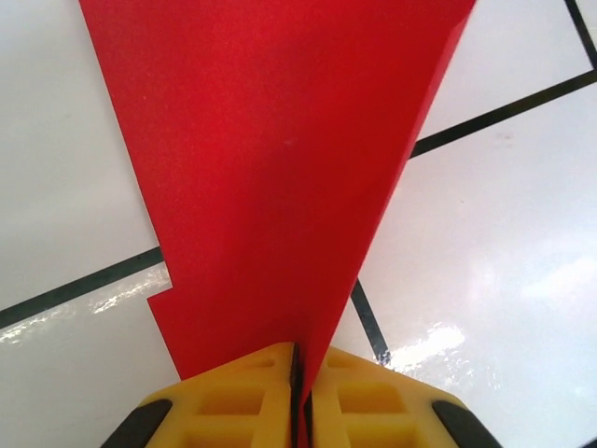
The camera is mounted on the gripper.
Is the red paper @ (x=270, y=116) still farther away than 5.8 cm along the line the tool tip is pointing? Return JSON.
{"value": false}
Sideways distance, fingertips to the red paper @ (x=270, y=116) (centimetres)? Return JSON. Count right as positive.
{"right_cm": -0.8}
